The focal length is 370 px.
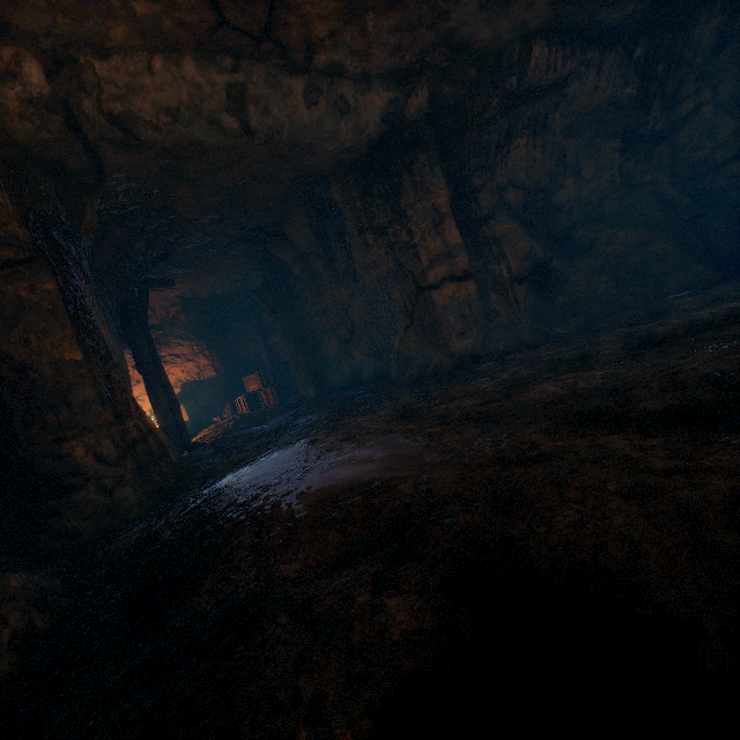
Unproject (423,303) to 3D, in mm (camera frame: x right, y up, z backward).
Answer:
(1008, 1246, -6934)

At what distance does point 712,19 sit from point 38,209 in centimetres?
1196

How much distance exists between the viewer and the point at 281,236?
897cm

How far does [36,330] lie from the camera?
3.95 m

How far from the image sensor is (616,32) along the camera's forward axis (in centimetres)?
702

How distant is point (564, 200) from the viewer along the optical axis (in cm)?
894

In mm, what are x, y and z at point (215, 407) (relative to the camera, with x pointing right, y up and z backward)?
(-5593, -1362, -13406)

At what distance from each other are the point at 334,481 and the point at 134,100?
523cm

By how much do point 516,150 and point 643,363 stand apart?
635 centimetres

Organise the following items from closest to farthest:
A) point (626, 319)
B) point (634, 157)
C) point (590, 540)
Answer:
point (590, 540) → point (626, 319) → point (634, 157)

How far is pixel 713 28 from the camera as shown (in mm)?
7230

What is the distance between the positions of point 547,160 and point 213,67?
6840mm

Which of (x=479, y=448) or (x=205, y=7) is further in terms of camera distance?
(x=205, y=7)

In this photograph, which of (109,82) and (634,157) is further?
(634,157)

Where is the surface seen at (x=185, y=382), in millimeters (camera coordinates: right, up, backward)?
(-6635, -437, -13312)

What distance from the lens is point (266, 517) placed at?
252cm

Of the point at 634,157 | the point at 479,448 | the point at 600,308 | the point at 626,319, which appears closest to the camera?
the point at 479,448

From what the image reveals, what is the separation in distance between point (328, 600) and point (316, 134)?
262 inches

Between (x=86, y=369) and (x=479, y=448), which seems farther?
(x=86, y=369)

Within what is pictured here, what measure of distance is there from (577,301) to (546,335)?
1.76 metres

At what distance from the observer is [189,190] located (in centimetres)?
638

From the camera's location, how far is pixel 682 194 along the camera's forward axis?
887cm

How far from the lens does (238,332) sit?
14.5 m
